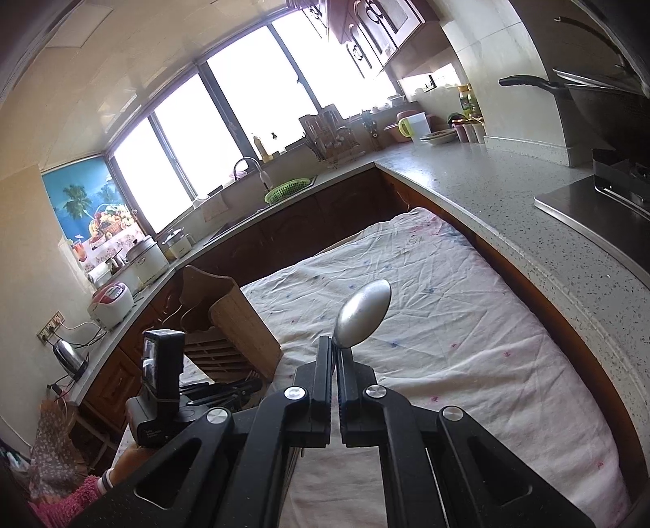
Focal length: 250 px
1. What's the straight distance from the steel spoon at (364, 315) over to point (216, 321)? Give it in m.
0.228 metres
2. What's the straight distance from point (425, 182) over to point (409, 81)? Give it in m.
1.412 metres
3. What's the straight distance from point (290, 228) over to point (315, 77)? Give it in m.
1.268 metres
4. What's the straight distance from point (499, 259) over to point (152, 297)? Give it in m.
1.573 metres
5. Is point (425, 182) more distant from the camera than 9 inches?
Yes
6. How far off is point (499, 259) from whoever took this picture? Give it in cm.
29.7 centimetres
